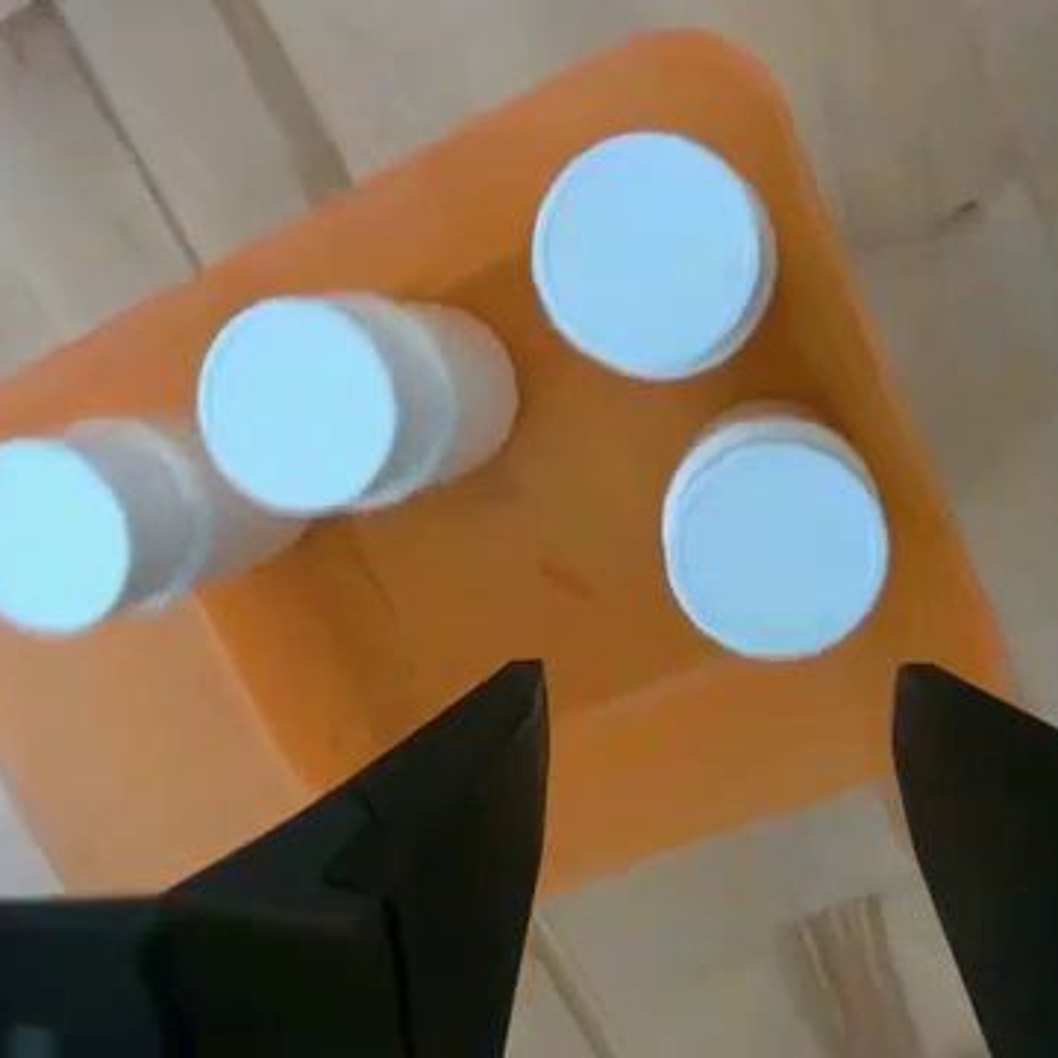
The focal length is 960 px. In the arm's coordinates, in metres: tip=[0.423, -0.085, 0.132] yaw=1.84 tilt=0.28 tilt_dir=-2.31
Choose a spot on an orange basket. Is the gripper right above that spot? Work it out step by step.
Orange basket: pixel (659, 733)
Spot straight below the gripper: (744, 623)
Error right in the picture ≈ -0.025 m
Error up in the picture ≈ -0.044 m
Picture right, in the arm's axes = (cos(yaw), sin(yaw)) = (cos(1.84), sin(1.84)) = (-0.266, 0.964)
Picture up, in the arm's axes = (-sin(yaw), cos(yaw)) = (-0.964, -0.266)
Move = error right × picture right + error up × picture up = -0.025 × (-0.266, 0.964) + (-0.044) × (-0.964, -0.266) = (0.049, -0.012) m
Target = tip + move = (0.423, -0.085) + (0.049, -0.012) = (0.472, -0.097) m
Distance to move = √(0.049² + (-0.012)²) = 0.050 m
Lined up (within 0.02 m)? 0.050 ≥ 0.02, so no
